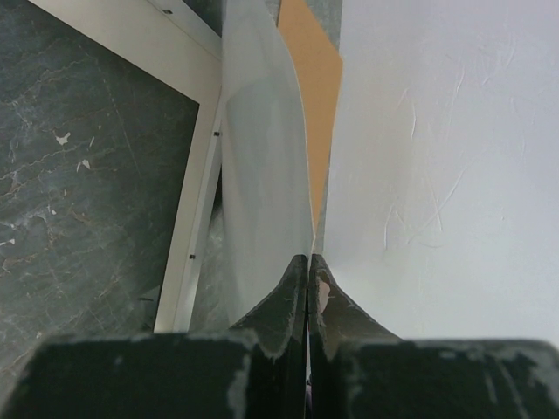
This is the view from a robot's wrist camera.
> Camera-to-point at (87, 77) range?
about 28.6cm
> Camera-to-point at (418, 239) range?
about 81.3cm
> Camera-to-point at (32, 330) range?
about 28.1cm
> Camera-to-point at (348, 280) range?
about 91.0cm
> Camera-to-point at (381, 78) range?
about 77.0cm
> Camera-to-point at (93, 200) range?
about 30.8cm
